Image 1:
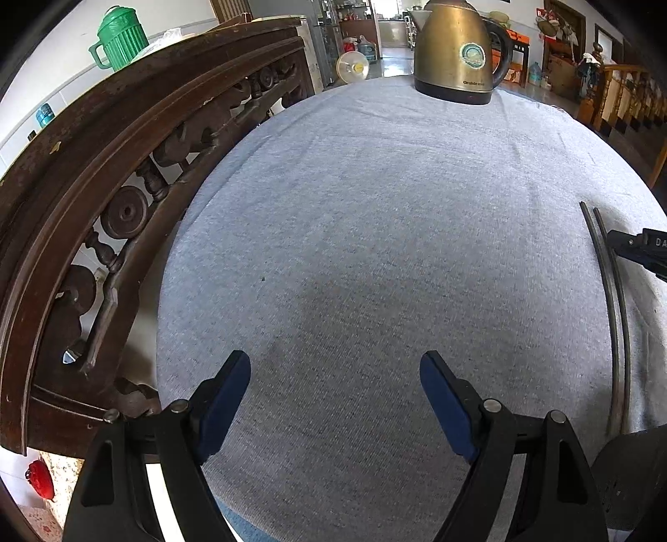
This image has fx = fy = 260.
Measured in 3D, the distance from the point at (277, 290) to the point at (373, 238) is 8.4 cm.
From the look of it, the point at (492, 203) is 19.4 cm from the camera.
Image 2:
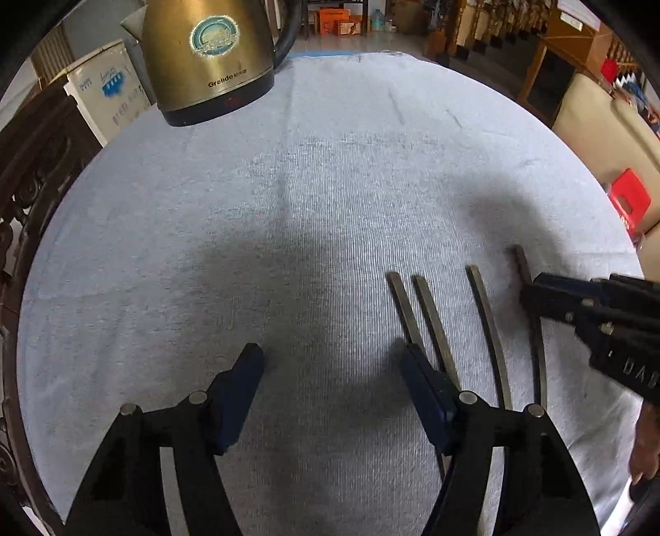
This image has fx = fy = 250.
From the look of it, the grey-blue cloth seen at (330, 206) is 16.0 cm from the camera.
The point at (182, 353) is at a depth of 12.4 cm.
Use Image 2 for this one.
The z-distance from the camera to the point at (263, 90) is 23.0 cm.
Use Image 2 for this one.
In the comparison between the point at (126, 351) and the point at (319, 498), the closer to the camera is the point at (319, 498).
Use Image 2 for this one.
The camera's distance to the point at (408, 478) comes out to 9.7 cm.
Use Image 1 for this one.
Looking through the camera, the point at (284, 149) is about 29.4 cm away.
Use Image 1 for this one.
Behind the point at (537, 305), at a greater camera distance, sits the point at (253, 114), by 24.5 cm.
